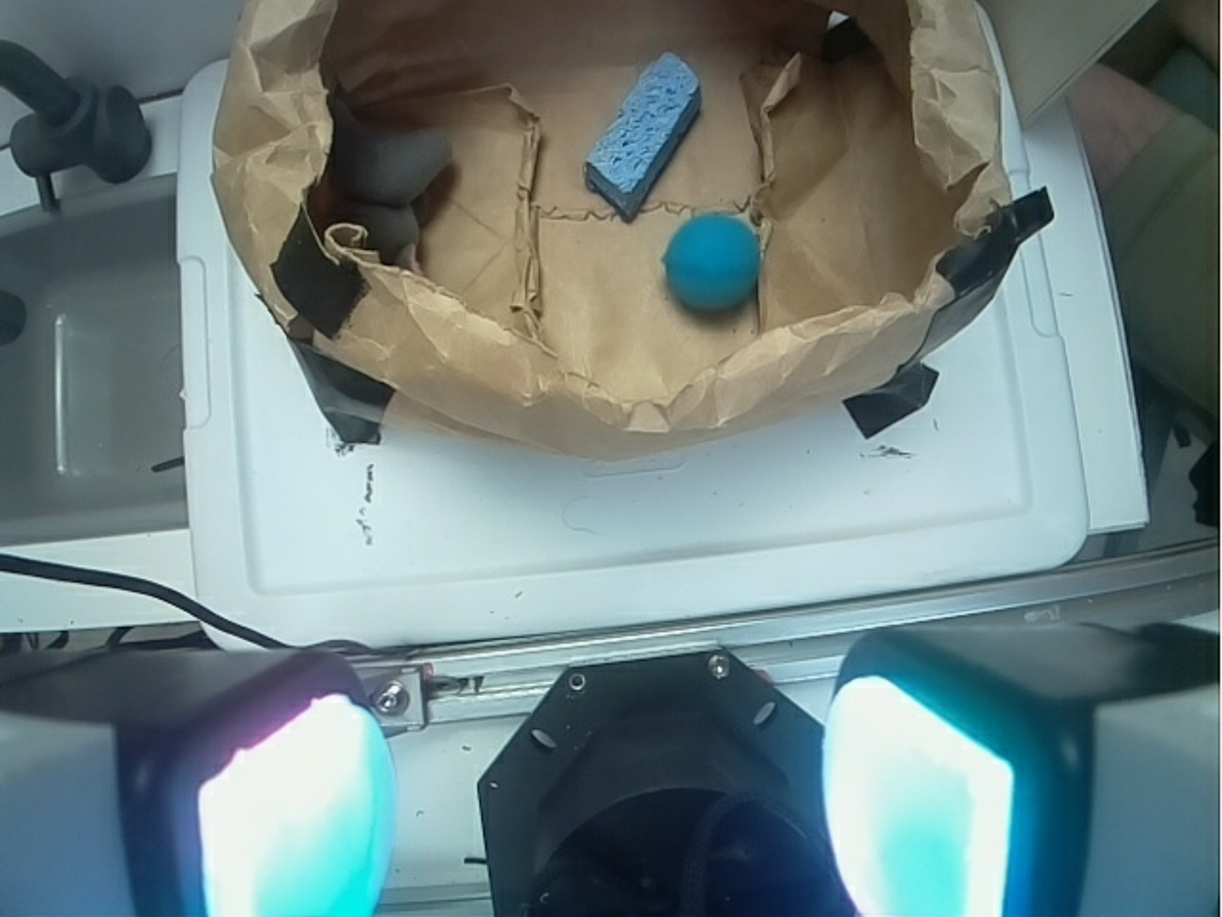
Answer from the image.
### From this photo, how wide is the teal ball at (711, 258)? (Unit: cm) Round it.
Roughly 4 cm.

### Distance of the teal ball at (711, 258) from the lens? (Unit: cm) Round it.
Maybe 27 cm.

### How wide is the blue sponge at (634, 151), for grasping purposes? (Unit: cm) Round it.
Close to 3 cm.

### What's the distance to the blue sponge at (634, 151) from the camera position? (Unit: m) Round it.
Somewhere near 0.28 m.

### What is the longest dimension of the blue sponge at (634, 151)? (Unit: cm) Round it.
Estimated 7 cm.

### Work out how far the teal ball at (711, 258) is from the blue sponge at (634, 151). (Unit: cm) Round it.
Somewhere around 6 cm.

